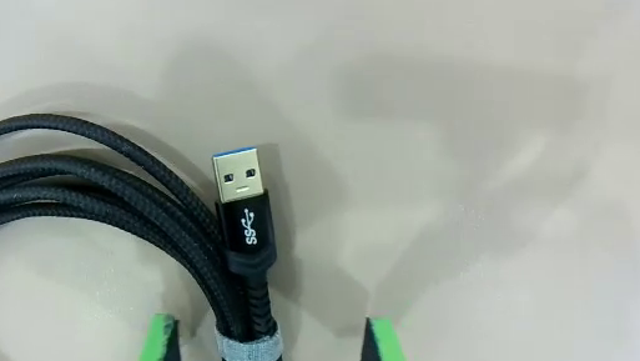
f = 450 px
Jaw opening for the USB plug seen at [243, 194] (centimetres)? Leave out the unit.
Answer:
1.4
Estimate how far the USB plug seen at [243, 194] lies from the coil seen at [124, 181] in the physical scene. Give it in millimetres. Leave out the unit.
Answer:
33
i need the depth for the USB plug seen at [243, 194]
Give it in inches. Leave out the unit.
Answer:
4.7
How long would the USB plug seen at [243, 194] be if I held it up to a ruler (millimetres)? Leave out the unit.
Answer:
35
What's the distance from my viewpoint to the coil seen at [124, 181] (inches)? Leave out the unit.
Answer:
4.7
